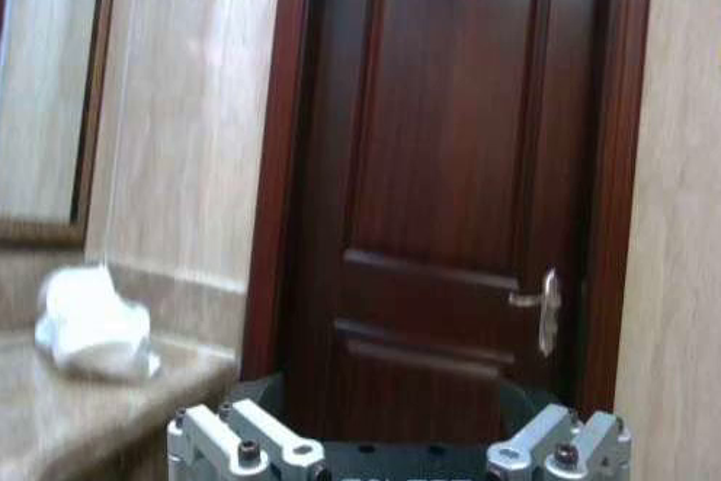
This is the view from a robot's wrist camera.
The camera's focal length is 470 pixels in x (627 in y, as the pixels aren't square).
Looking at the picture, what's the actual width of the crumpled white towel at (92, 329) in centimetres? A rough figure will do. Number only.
19
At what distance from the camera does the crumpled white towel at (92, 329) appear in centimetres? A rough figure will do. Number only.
74
